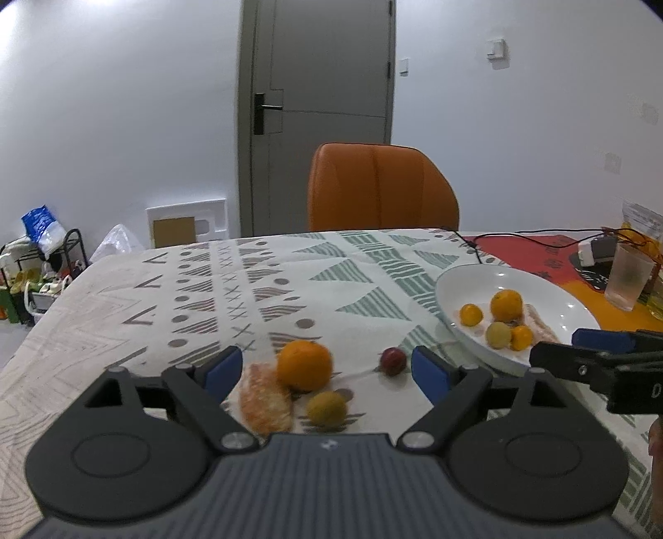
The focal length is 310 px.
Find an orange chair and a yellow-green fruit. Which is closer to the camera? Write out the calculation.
Orange chair: at (381, 191), depth ≈ 83.6 cm
Yellow-green fruit: at (326, 409), depth ≈ 19.2 cm
Compare the depths: 19.2 < 83.6
Closer to the camera: yellow-green fruit
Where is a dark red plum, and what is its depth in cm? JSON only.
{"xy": [393, 361], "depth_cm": 23.8}
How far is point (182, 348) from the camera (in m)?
0.249
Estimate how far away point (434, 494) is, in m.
0.043
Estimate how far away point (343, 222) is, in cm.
74.6
